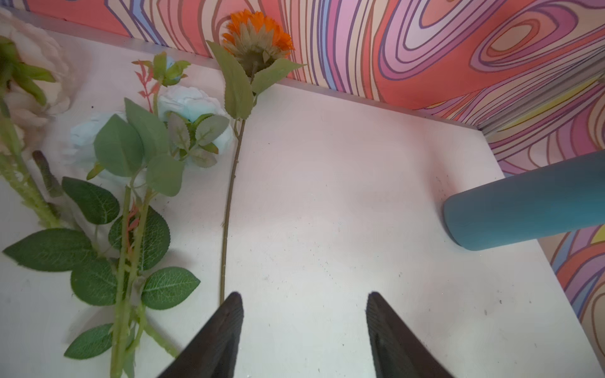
> Which vertical edge of the frame is not the closest one to the pale blue-white rose spray @ (189, 104), left or right?
Right.
> If the camera rolled a full turn around its lens axis, which side of the image would the pale blue-white rose spray @ (189, 104) be on, right or left?
Left.
